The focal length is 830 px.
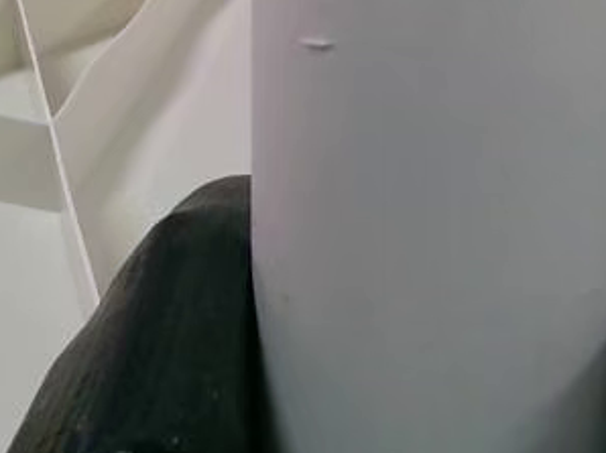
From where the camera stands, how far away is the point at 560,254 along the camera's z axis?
61 millimetres

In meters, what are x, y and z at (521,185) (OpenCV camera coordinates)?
(0.016, -0.003, 0.059)

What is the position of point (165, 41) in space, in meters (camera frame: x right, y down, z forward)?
(-0.057, -0.078, 0.342)

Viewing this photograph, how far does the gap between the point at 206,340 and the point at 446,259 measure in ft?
0.064

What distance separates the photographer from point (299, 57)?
0.061m

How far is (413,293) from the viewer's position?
0.062 m

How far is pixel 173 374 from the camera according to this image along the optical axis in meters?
0.062

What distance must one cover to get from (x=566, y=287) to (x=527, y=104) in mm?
15

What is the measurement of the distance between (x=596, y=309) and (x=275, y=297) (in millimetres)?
26

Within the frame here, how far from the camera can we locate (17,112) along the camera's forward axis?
323 mm

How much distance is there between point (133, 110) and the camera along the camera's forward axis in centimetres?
30.3

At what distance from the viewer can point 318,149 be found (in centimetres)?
6.2

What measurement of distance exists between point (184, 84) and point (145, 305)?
26.2cm

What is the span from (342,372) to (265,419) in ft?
0.035

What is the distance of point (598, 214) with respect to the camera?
0.204 feet

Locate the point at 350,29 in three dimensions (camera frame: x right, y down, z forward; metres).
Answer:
(0.003, -0.014, 0.058)

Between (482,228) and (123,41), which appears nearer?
(482,228)

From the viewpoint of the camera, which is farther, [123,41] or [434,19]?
[123,41]

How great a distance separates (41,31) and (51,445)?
309mm

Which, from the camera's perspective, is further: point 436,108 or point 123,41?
point 123,41

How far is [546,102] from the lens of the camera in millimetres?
58
